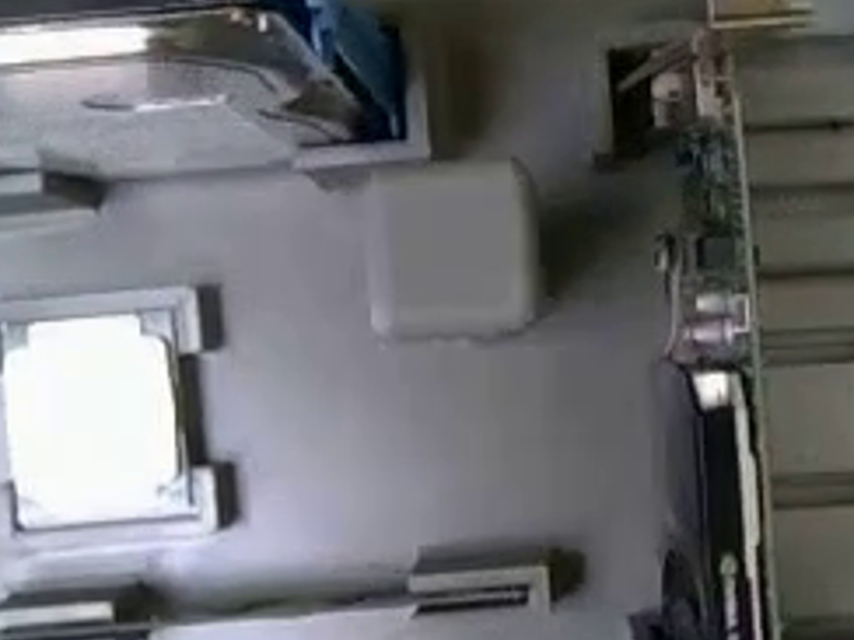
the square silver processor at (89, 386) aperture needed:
4.6 cm.
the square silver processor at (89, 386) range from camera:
35.2 cm.
